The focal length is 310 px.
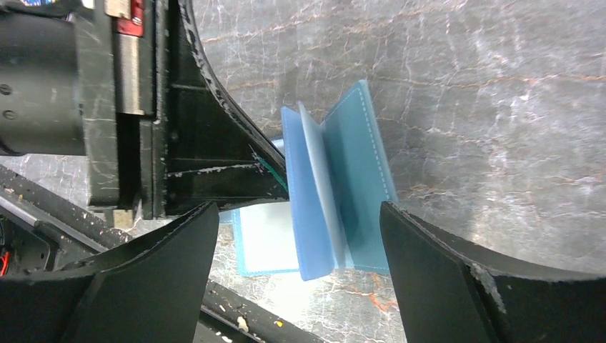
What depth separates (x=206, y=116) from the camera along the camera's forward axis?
0.142 m

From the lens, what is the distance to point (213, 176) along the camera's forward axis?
15.9cm

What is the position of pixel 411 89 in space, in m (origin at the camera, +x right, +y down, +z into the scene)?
(0.076, -0.057, 0.213)

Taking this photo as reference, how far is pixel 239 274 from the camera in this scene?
236 millimetres

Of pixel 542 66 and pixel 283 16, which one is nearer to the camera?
pixel 542 66

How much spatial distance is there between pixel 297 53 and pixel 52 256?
1.099 feet

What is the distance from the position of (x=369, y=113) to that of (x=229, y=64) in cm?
16.6

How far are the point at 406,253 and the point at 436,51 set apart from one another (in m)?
0.157

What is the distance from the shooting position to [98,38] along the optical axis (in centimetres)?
10.0

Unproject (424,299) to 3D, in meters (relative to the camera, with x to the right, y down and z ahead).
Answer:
(0.039, 0.040, 0.097)

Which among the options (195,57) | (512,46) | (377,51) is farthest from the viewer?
(377,51)

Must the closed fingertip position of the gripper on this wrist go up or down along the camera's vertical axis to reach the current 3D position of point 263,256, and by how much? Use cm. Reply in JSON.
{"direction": "down", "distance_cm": 4.5}

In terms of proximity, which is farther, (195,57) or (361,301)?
(361,301)

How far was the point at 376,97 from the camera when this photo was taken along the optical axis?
221mm

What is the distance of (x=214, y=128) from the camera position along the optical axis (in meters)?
0.147

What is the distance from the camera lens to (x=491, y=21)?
7.80 inches

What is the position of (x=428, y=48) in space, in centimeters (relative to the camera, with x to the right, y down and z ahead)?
(8.7, -8.6, 21.1)

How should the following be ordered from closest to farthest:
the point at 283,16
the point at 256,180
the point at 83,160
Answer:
the point at 256,180 → the point at 283,16 → the point at 83,160

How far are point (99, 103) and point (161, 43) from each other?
0.030 m

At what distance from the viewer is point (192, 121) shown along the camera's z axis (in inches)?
5.56

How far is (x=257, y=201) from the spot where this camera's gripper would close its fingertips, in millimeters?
32

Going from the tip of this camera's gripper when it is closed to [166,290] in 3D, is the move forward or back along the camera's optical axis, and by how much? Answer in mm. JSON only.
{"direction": "back", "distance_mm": 57}

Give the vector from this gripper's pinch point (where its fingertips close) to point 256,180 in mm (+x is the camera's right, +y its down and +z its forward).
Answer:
(-23, -13, 20)

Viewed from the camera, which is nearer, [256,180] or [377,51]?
[256,180]

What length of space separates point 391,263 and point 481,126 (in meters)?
0.118

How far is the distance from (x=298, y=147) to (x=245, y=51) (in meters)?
0.152

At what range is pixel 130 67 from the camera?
0.362 feet
